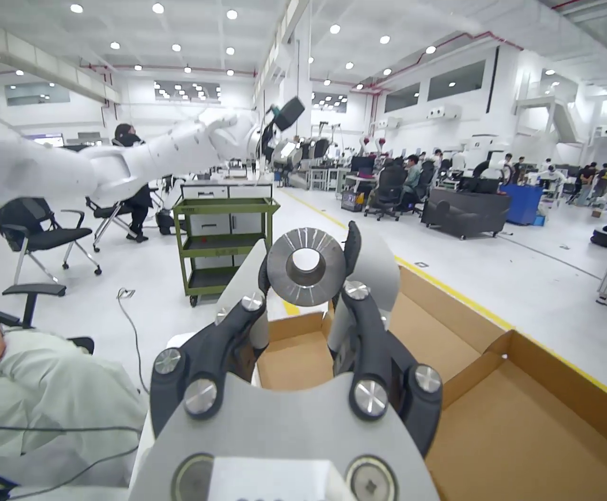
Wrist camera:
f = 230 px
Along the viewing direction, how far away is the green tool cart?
184.9 centimetres
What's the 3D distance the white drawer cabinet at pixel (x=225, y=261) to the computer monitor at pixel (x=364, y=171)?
363.0 centimetres
